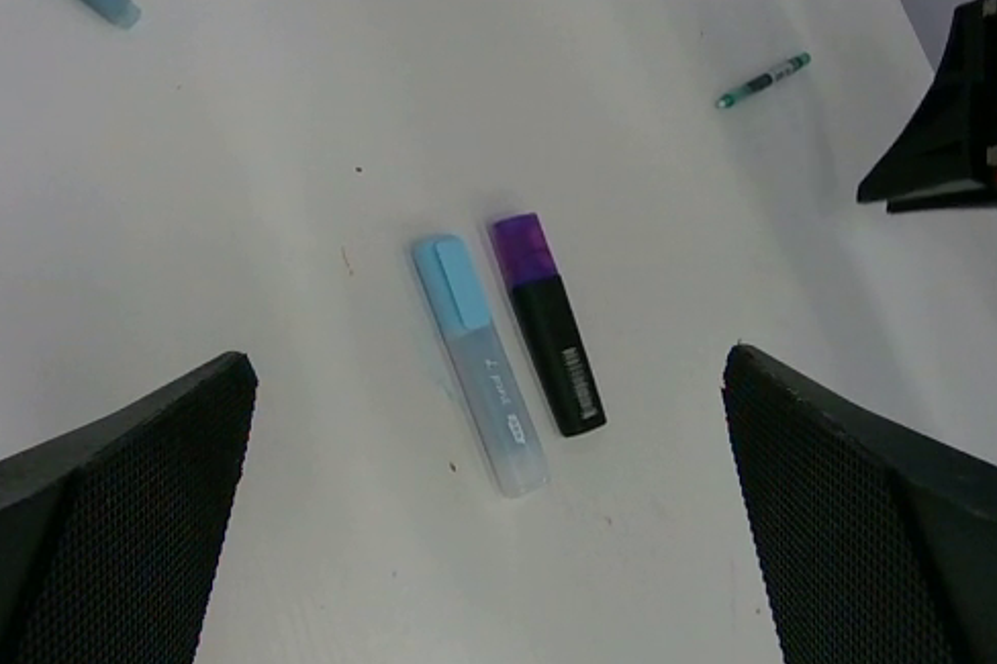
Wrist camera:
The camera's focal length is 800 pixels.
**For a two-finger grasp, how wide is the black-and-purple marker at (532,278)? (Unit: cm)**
2.4 centimetres

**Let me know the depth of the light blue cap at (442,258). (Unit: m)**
0.350 metres

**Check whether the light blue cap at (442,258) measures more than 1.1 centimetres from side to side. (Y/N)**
Y

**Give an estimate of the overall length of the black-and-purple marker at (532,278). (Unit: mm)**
104 millimetres

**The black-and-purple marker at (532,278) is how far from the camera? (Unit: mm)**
371 millimetres

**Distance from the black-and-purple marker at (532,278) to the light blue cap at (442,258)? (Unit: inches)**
1.8 inches

